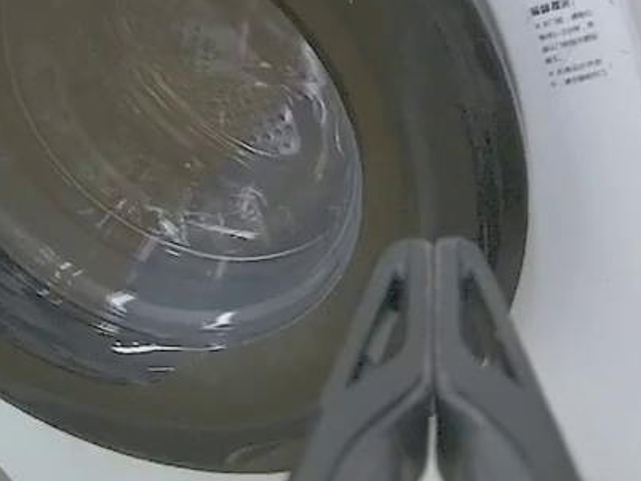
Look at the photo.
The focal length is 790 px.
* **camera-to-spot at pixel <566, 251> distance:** 45.6 centimeters
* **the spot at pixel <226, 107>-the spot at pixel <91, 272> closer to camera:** The spot at pixel <226, 107>
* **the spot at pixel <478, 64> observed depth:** 36.8 centimeters
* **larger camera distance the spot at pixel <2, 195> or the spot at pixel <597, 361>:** The spot at pixel <2, 195>
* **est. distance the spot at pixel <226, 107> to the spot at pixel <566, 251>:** 23.4 centimeters
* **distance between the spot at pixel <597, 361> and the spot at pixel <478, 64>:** 23.2 centimeters
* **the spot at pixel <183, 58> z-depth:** 50.2 centimeters
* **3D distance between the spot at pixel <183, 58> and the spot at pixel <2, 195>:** 18.6 centimeters
